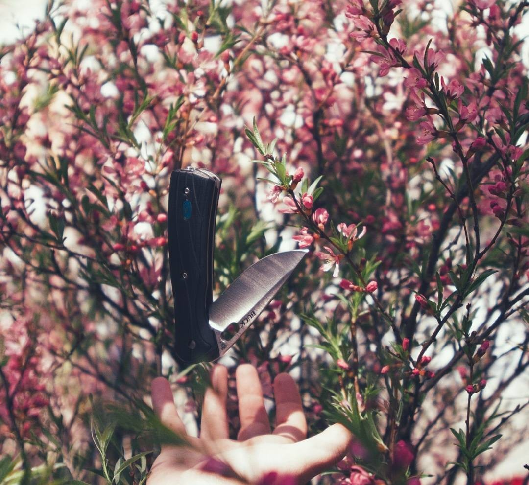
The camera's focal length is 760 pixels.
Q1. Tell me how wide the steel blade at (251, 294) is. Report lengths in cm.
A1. About 2.4 cm, judging by the image.

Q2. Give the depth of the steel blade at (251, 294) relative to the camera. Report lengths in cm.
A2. 44.5 cm.

